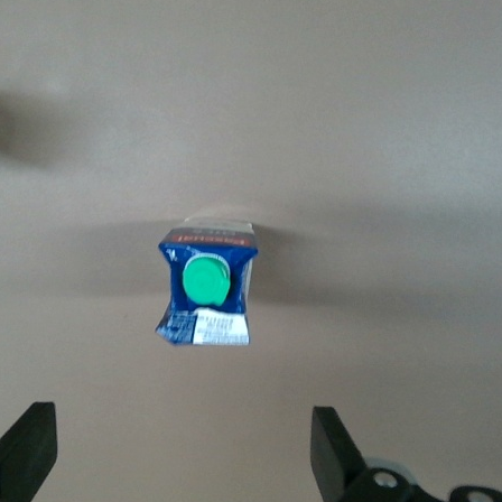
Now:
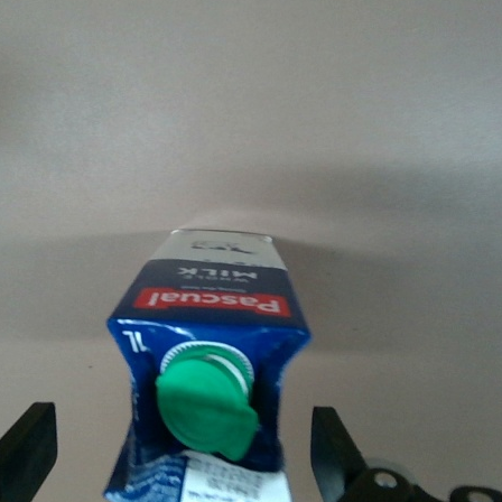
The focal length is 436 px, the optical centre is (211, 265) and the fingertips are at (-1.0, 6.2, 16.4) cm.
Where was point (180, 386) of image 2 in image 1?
[194, 273]
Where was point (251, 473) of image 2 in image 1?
[228, 318]
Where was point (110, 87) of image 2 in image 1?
[145, 124]
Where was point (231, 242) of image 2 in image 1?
[223, 222]
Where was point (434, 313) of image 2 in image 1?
[358, 276]
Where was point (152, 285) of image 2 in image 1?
[178, 235]
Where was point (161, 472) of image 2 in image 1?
[185, 320]
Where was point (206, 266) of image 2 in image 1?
[207, 229]
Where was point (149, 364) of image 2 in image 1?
[178, 267]
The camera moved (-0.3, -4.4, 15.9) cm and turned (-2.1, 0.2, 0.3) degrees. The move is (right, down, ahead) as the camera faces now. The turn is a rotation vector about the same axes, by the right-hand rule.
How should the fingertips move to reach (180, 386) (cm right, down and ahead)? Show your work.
In image 1: (194, 273)
Lens distortion: small
Corrected for the turn = (194, 273) rotated by (2.1, -0.2, -0.3) degrees = (192, 257)
Disparity in y = 257 - 386 = -129 px
Pixels from centre = 257 - 265 = -8 px
Depth = (focal length * move down - pixels from centre * move ahead) / disparity = (436 * (-4.4) - (-8) * 15.9) / (-129) = (-1918.4 - (-127.2)) / (-129) = -1791.2 / (-129) = 13.9 cm
Right of the camera = (x - centre x) * depth / focal length = (180 - 211) * 13.9 / 436 = -1.0 cm
Down from the camera = (y - centre y) * depth / focal length = (386 - 265) * 13.9 / 436 = 3.9 cm
From the fingertips = (right, down, depth) - fingertips = (-1.0, 3.9, 13.9) - (-1.0, 6.2, 16.4) = (0.0, -2.3, -2.5) cm
If I closed now, would that point be between the fingertips? no
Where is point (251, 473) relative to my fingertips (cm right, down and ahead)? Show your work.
In image 1: (228, 318)
Lens distortion: small
Corrected for the turn = (228, 318) rotated by (2.1, -0.2, -0.3) degrees = (227, 302)
Disparity in y = 302 - 473 = -171 px
Pixels from centre = 302 - 265 = 37 px
Depth = (focal length * move down - pixels from centre * move ahead) / disparity = (436 * (-4.4) - 37 * 15.9) / (-171) = (-1918.4 - 588.3) / (-171) = -2506.7 / (-171) = 14.7 cm
Right of the camera = (x - centre x) * depth / focal length = (251 - 211) * 14.7 / 436 = 1.3 cm
Down from the camera = (y - centre y) * depth / focal length = (473 - 265) * 14.7 / 436 = 7.0 cm
From the fingertips = (right, down, depth) - fingertips = (1.3, 7.0, 14.7) - (-1.0, 6.2, 16.4) = (2.3, 0.8, -1.7) cm
If I closed now, would that point be between the fingertips? maybe
